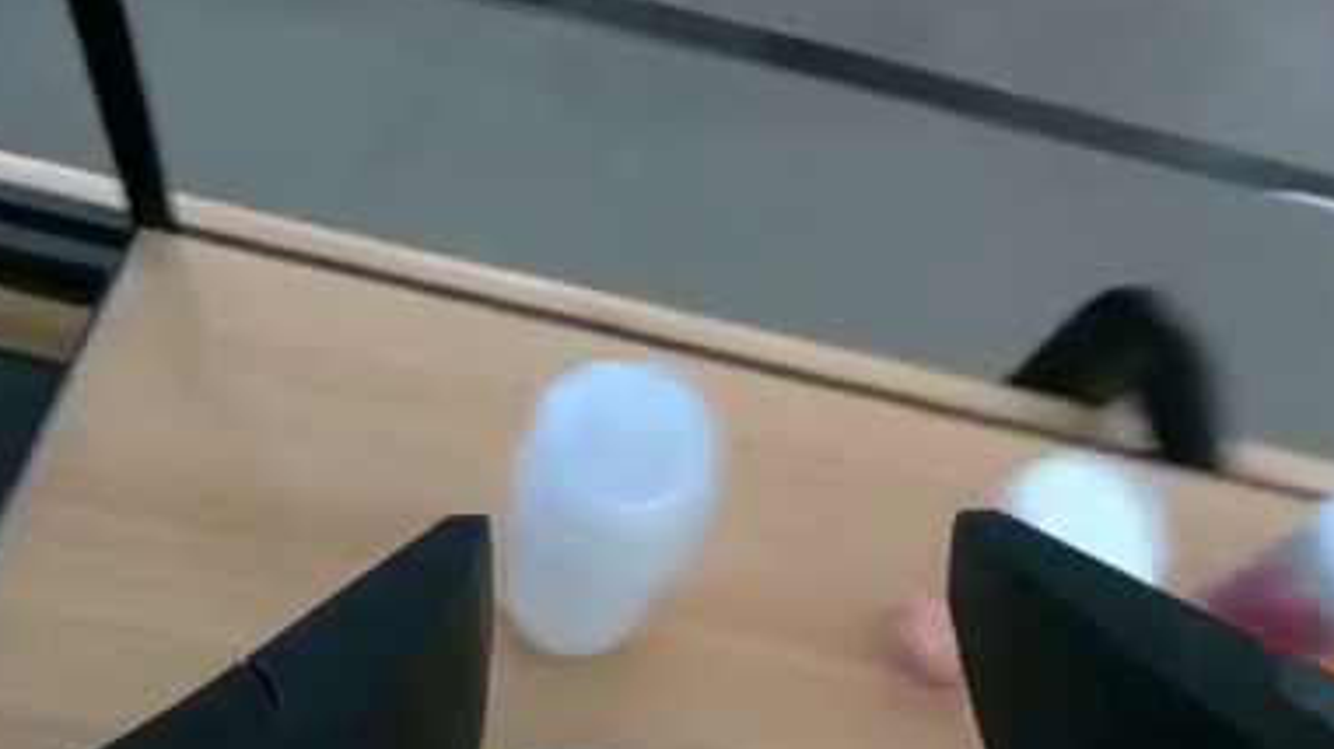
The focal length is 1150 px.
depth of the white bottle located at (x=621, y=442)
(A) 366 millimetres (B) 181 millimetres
(B)
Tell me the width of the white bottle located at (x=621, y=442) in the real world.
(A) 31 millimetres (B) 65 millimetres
(A)
